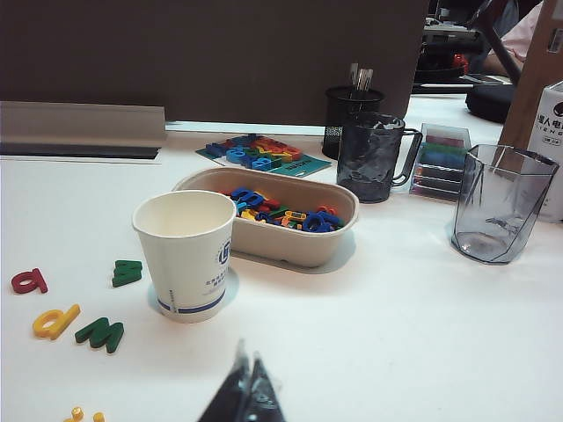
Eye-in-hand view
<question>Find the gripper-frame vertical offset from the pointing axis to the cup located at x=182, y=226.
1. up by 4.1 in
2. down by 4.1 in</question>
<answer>2. down by 4.1 in</answer>
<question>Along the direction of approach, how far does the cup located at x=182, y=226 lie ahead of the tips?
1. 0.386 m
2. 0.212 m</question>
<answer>2. 0.212 m</answer>
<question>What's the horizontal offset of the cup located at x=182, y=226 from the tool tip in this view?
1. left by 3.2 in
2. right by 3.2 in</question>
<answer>1. left by 3.2 in</answer>
